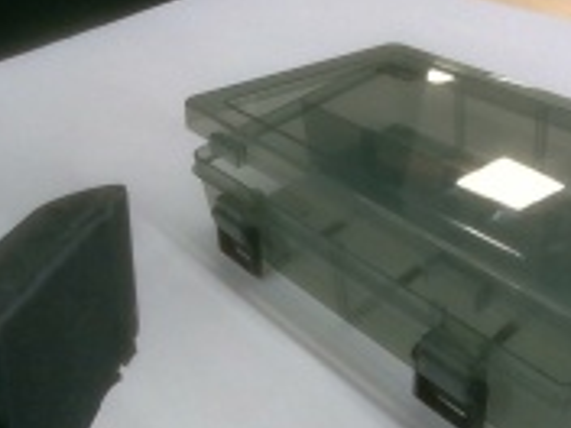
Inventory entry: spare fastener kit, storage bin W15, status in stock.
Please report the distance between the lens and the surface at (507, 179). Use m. Measured from the camera, the surface at (507, 179) is 0.330 meters away.
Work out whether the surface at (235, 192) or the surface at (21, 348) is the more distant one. From the camera's viewpoint, the farther of the surface at (235, 192) and the surface at (21, 348) is the surface at (235, 192).
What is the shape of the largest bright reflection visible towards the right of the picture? Roughly four-sided
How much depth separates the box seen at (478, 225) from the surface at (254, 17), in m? Measured from the camera, the surface at (254, 17) sits behind the box seen at (478, 225) by 0.255 meters.
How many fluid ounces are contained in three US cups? Three US cups contain 24 US fluid ounces.
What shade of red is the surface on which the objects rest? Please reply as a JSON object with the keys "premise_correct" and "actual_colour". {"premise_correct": false, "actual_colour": "white"}
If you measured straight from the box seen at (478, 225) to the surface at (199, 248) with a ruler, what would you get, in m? distance from the box seen at (478, 225) to the surface at (199, 248) is roughly 0.126 meters
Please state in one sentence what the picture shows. The picture shows a translucent, greenish-grey case with dark latches on a white surface, with a dark, angular object at the left edge.
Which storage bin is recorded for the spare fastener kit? W15
